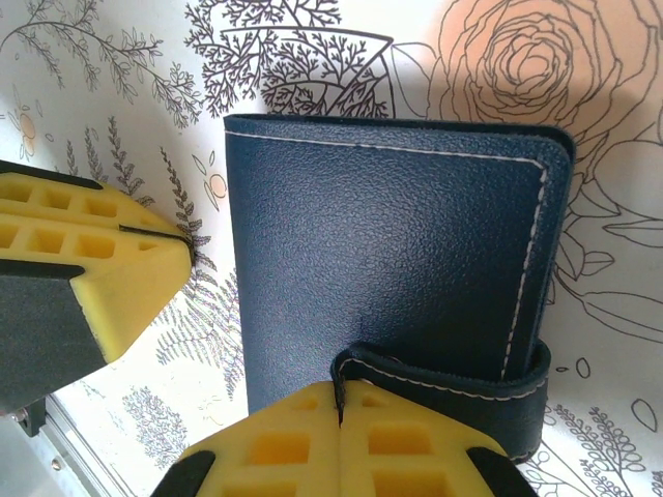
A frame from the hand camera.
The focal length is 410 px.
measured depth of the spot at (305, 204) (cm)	8.7
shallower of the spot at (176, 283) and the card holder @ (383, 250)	card holder @ (383, 250)
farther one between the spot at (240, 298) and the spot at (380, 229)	spot at (240, 298)
